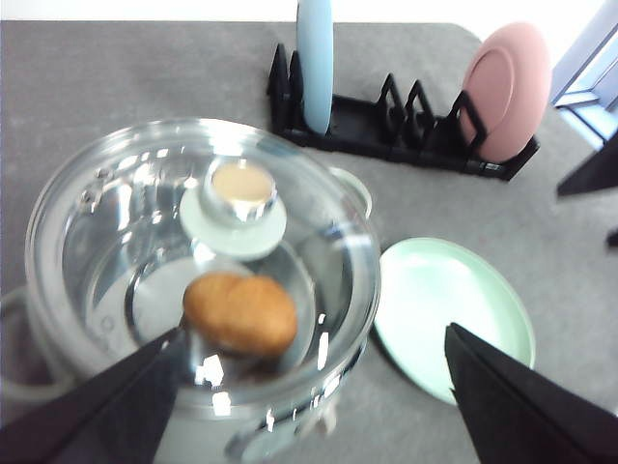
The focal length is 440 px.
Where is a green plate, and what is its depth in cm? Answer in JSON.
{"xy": [436, 284], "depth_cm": 55.2}
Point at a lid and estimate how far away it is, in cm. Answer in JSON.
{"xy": [166, 203], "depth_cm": 37.7}
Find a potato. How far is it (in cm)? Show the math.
Pixel: (245, 314)
Opposite edges: (185, 310), (296, 318)
Span in the image = sqrt((296 - 185)**2 + (318 - 310)**2) = 111 px
Real span ~ 8.6 cm
Distance from the camera = focal length * real span / span in the image = 440 * 8.6 / 111 = 34.1 cm
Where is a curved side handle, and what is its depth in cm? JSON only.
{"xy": [17, 391], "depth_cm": 23.8}
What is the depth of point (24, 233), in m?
0.424
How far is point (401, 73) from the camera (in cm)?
85.3
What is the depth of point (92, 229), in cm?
32.1
